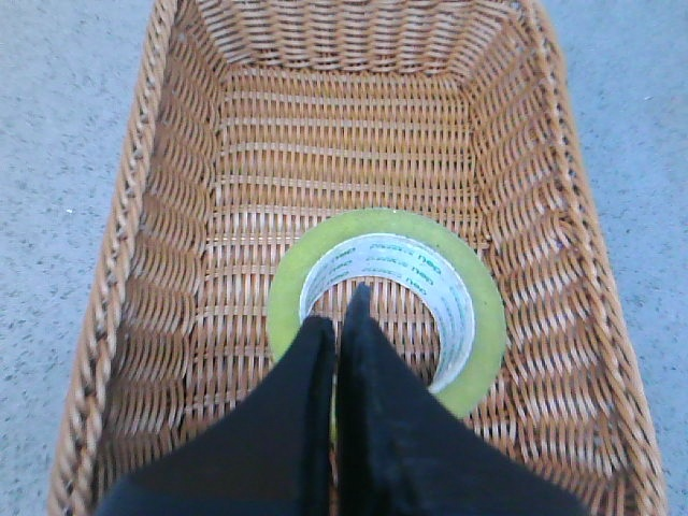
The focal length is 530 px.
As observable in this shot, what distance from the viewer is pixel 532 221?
0.990ft

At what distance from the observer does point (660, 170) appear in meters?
0.39

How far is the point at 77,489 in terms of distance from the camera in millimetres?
197

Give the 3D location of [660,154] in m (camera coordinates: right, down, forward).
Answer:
(0.236, -0.060, 0.397)

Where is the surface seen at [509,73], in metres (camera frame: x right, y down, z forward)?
(0.108, -0.106, 0.349)

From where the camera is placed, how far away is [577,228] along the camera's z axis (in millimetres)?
275

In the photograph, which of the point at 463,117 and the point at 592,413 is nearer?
the point at 592,413

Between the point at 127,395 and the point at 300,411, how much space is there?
186 mm

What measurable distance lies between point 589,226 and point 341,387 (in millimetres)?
219

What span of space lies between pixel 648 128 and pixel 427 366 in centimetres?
26.9

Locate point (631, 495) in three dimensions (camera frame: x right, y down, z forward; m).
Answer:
(0.120, 0.110, 0.223)

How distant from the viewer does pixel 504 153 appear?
336mm

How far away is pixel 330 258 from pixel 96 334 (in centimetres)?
10.8

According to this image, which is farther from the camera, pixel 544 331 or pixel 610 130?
pixel 610 130

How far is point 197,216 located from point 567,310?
20.7 centimetres

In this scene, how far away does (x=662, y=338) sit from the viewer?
0.33m

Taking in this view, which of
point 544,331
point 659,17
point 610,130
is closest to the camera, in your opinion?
point 544,331

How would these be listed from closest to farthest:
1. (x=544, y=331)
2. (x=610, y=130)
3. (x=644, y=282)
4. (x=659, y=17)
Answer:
(x=544, y=331) < (x=644, y=282) < (x=610, y=130) < (x=659, y=17)

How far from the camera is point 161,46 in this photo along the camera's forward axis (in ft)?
0.99

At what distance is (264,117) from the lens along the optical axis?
0.36m

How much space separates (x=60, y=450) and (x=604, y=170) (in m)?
0.37

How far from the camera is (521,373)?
11.22 inches

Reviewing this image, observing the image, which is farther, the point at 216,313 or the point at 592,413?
the point at 216,313
